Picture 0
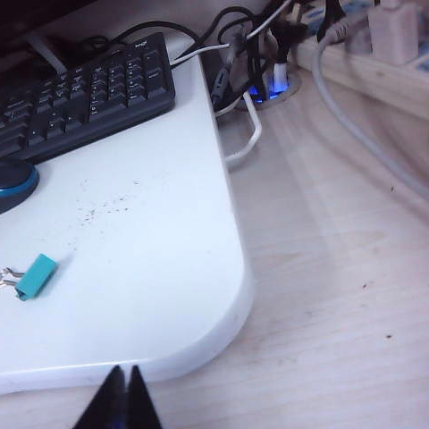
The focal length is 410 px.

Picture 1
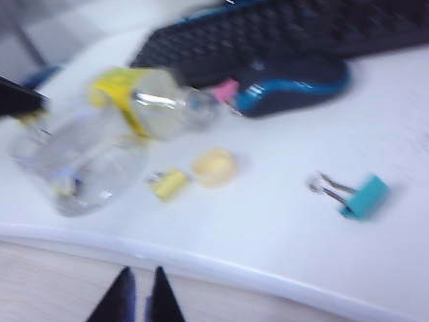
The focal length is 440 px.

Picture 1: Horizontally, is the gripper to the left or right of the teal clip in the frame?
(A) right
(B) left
(B)

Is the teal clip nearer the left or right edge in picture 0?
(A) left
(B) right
(A)

